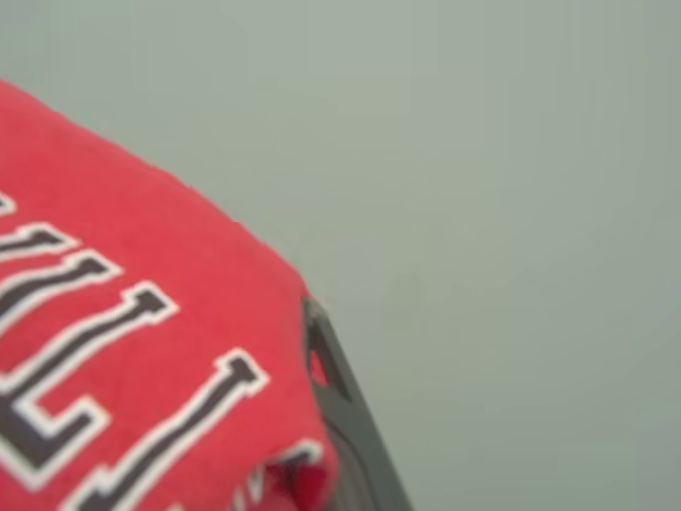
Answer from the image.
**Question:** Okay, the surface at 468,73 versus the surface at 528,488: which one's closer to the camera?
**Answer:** Closer: the surface at 468,73

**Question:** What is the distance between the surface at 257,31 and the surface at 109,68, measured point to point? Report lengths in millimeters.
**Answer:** Around 174 millimeters.

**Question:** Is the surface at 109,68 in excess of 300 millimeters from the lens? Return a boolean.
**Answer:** true

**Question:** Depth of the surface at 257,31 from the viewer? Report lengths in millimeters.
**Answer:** It's roughly 544 millimeters from the lens.

